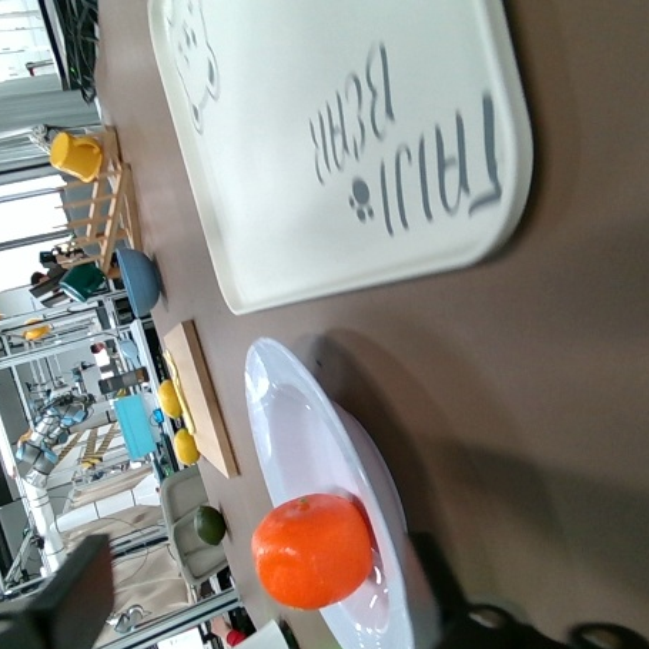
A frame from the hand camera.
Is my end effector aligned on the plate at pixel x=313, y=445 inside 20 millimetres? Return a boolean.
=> false
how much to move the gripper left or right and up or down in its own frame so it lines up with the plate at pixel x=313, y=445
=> right 25 millimetres, down 36 millimetres
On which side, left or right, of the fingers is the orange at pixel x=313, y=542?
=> right
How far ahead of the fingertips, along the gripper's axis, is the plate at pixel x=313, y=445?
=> 216 millimetres
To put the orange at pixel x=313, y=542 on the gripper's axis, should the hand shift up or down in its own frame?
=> down
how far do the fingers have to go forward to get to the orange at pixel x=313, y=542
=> 137 millimetres
